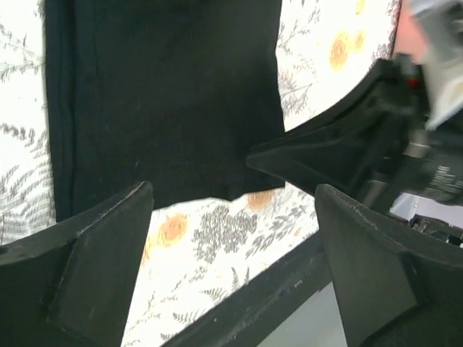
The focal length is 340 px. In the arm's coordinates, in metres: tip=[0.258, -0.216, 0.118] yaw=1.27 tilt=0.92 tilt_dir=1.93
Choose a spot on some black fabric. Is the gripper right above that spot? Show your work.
Black fabric: at (161, 28)
Spot straight below the gripper: (121, 138)
Error right in the picture: about 0.030 m
Error up in the picture: about 0.065 m
Picture right, in the arm's axes = (cos(yaw), sin(yaw)) = (cos(1.27), sin(1.27)) = (0.296, 0.955)
Picture up, in the arm's axes = (-sin(yaw), cos(yaw)) = (-0.955, 0.296)
Move = error right * picture right + error up * picture up = 0.030 * (0.296, 0.955) + 0.065 * (-0.955, 0.296) = (-0.053, 0.048) m
Target = tip + move = (0.258, -0.216) + (-0.053, 0.048) = (0.205, -0.168) m
Length of the move = sqrt((-0.053)^2 + 0.048^2) = 0.072 m
Lined up (within 0.02 m)? 0.072 >= 0.02, so no
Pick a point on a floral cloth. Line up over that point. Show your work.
Floral cloth: at (209, 246)
Spot straight below the gripper: (121, 138)
Error right in the picture: about 0.072 m
Error up in the picture: about -0.124 m
Picture right, in the arm's axes = (cos(yaw), sin(yaw)) = (cos(1.27), sin(1.27)) = (0.296, 0.955)
Picture up, in the arm's axes = (-sin(yaw), cos(yaw)) = (-0.955, 0.296)
Move = error right * picture right + error up * picture up = 0.072 * (0.296, 0.955) + (-0.124) * (-0.955, 0.296) = (0.140, 0.032) m
Target = tip + move = (0.258, -0.216) + (0.140, 0.032) = (0.398, -0.184) m
Length of the move = sqrt(0.140^2 + 0.032^2) = 0.144 m
Lined up before moving (within 0.02 m)? 0.144 >= 0.02, so no
